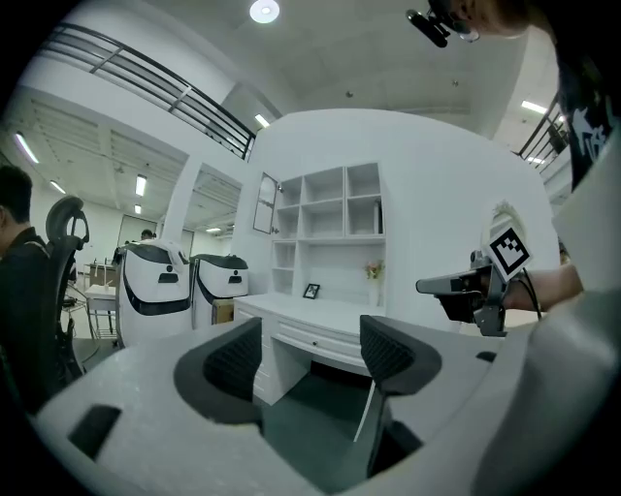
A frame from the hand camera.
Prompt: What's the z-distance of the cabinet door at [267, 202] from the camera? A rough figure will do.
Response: It's roughly 1.3 m from the lens.

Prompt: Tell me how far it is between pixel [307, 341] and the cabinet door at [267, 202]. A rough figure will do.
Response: Around 1.2 m, point to point.

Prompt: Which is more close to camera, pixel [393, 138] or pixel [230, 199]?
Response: Pixel [393, 138], I think.

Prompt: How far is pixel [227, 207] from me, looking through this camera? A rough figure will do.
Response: 3.7 m from the camera.

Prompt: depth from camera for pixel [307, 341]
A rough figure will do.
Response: 0.7 m, roughly.

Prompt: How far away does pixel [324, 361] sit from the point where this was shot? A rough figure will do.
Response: 1.1 m, roughly.

